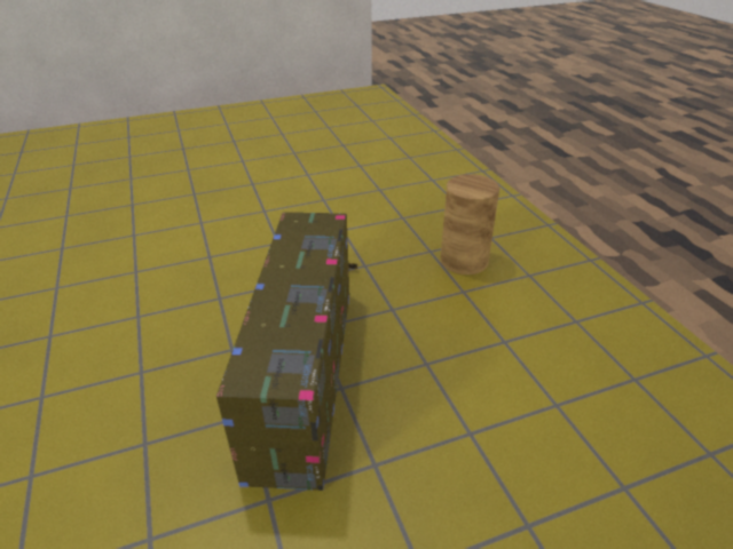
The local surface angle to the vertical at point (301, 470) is 0°.
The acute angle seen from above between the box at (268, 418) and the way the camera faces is 4°.
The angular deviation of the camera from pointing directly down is 53°.
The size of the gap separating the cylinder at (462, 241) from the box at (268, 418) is 8 centimeters.
